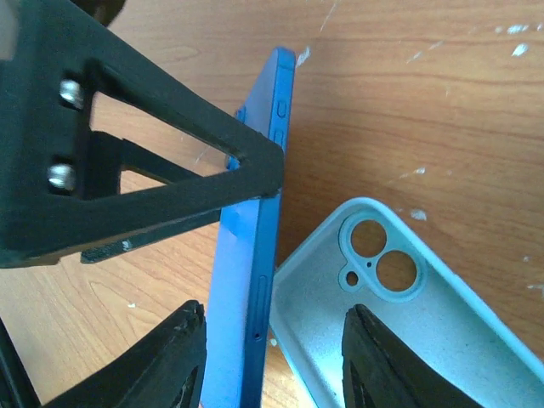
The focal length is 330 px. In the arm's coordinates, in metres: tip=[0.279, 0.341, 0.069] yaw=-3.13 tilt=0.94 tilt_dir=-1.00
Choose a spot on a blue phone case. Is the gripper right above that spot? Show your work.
Blue phone case: pixel (244, 265)
Spot straight below the gripper: (358, 309)
Offset right in the image: about -0.020 m
Offset up in the image: about 0.016 m
Image right, in the arm's axes = (cos(yaw), sin(yaw)) = (cos(-3.13), sin(-3.13)) = (-1.000, -0.012)
Image up, in the arm's axes = (-sin(yaw), cos(yaw)) = (0.012, -1.000)
Move = offset right * image right + offset up * image up = -0.020 * (-1.000, -0.012) + 0.016 * (0.012, -1.000) = (0.020, -0.016) m
New position = tip + move = (0.279, 0.341) + (0.020, -0.016) = (0.299, 0.325) m
Distance to move = sqrt(0.020^2 + (-0.016)^2) = 0.026 m
Lined up (within 0.02 m)? 0.026 >= 0.02, so no
